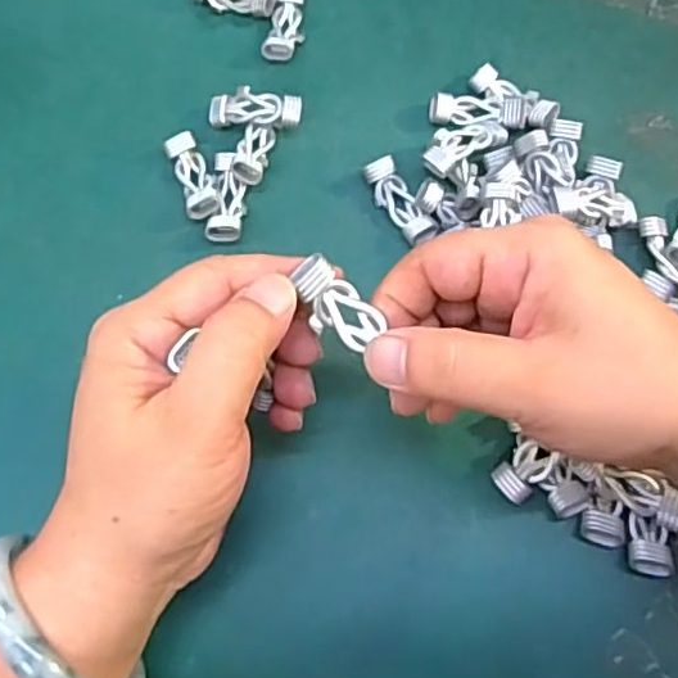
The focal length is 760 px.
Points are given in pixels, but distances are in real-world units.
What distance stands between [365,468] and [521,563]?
0.225ft

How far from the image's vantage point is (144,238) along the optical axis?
1.131 ft

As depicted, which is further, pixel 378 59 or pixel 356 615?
pixel 378 59

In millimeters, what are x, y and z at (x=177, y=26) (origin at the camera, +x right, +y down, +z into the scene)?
(-85, -164, 374)

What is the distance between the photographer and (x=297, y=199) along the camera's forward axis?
346mm

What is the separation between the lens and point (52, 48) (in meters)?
0.37

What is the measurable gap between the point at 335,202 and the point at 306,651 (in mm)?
182

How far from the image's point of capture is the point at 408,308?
0.25m

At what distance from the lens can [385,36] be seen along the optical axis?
0.37 m

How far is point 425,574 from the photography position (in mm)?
306

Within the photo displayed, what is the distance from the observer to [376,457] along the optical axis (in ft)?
1.04

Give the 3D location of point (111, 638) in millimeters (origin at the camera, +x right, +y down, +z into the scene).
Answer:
(-67, 84, 239)

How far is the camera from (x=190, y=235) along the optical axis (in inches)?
13.51

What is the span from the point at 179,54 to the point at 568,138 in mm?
199

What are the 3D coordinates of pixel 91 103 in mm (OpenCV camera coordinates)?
(-123, -118, 362)

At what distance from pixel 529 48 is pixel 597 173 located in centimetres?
8.1

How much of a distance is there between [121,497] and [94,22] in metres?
0.27

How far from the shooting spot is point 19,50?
1.220 feet

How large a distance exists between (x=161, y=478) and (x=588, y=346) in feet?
0.41
